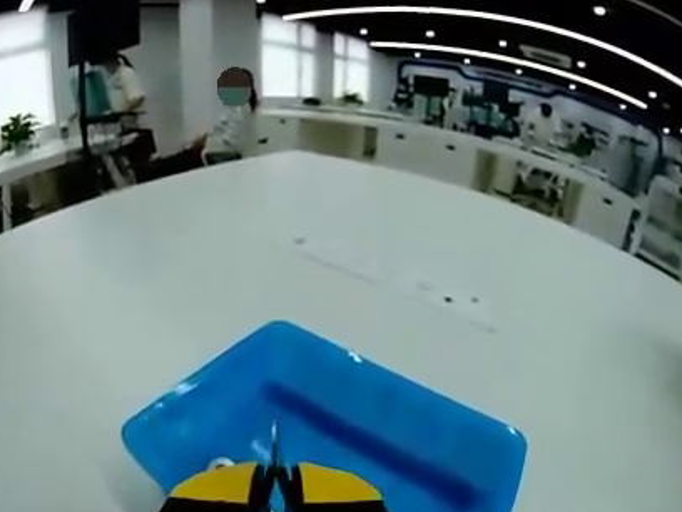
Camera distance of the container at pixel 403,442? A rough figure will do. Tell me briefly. Close to 7 in.
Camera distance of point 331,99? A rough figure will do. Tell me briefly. Close to 236 in.
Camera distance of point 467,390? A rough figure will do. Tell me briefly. Close to 10 in.
